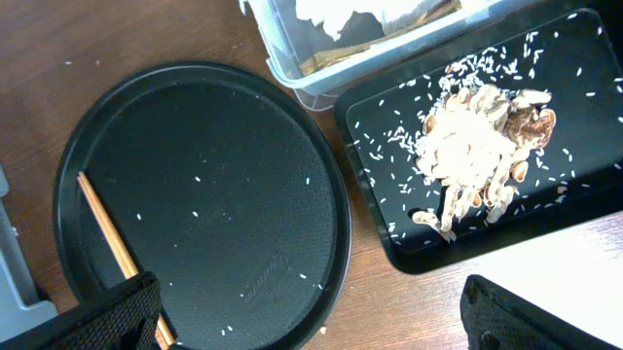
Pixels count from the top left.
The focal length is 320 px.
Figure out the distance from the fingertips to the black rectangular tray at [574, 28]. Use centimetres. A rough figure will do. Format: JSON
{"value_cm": 36}
